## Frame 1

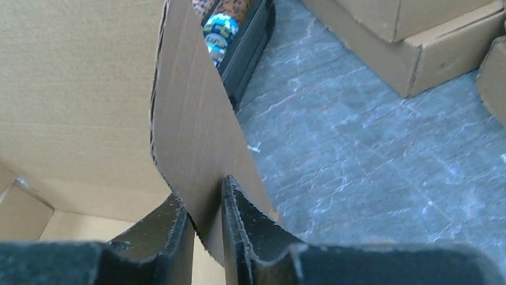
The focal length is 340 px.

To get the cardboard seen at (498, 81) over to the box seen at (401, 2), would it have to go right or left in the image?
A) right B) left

B

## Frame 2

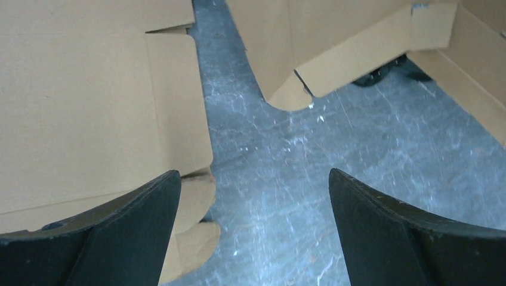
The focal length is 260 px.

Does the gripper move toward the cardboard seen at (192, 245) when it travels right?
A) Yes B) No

B

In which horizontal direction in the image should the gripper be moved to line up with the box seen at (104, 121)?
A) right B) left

B

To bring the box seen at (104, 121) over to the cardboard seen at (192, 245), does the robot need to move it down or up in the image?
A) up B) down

B

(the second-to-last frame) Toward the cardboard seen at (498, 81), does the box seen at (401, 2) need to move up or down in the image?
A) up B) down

B

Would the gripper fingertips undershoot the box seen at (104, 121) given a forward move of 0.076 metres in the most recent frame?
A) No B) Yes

B

